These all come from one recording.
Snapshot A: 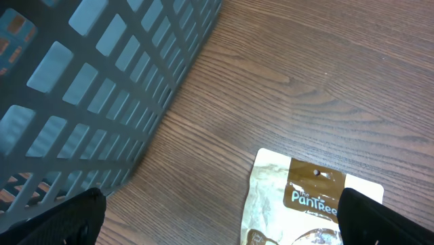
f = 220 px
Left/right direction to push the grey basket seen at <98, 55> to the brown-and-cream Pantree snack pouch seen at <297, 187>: right.
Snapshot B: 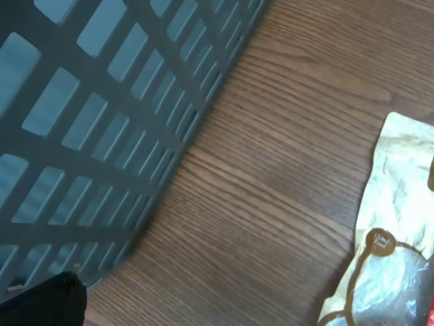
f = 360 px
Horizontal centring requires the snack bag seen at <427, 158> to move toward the left.
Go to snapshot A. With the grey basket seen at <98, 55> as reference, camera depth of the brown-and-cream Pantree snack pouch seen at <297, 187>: farther.
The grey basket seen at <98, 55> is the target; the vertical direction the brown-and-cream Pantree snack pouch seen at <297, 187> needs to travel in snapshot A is up.
